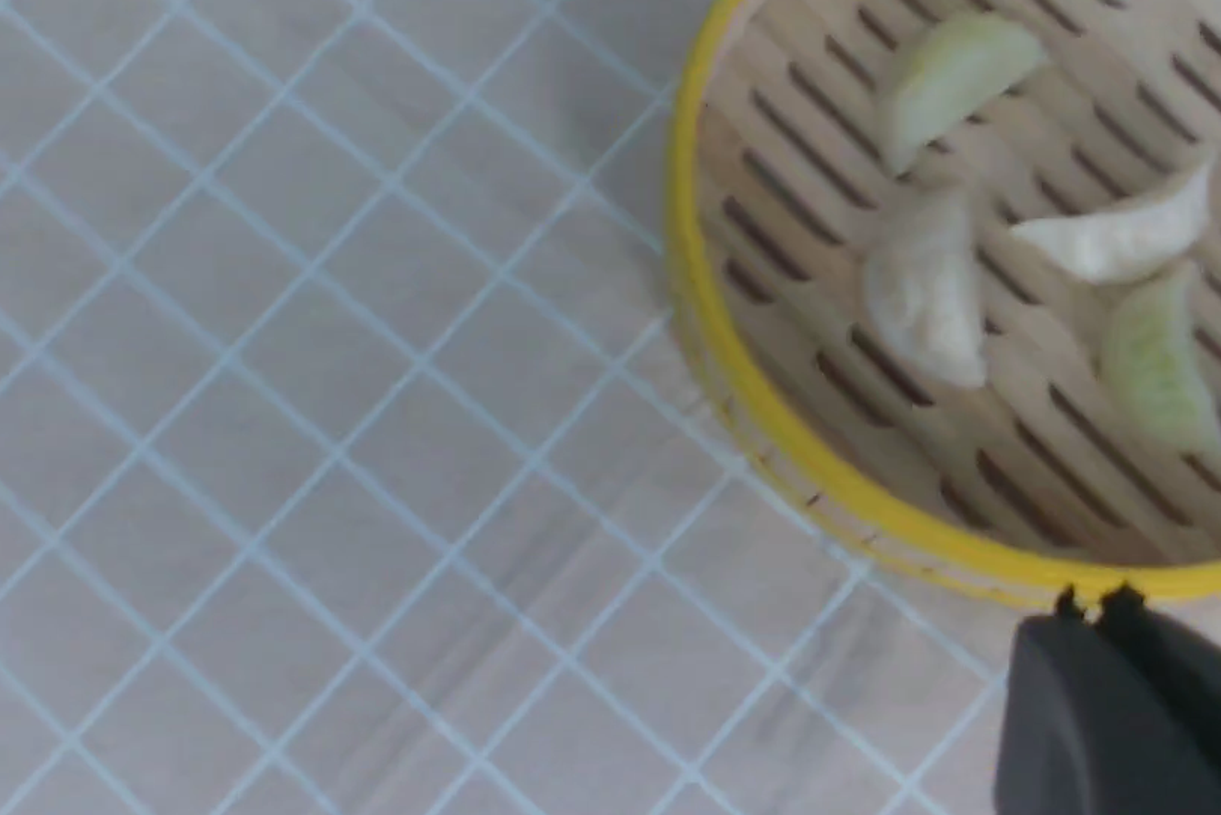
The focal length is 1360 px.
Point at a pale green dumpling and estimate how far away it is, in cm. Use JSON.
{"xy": [1152, 375], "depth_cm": 37.6}
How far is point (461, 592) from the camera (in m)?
0.422
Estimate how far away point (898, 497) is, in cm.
38.4
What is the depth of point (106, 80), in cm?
46.6
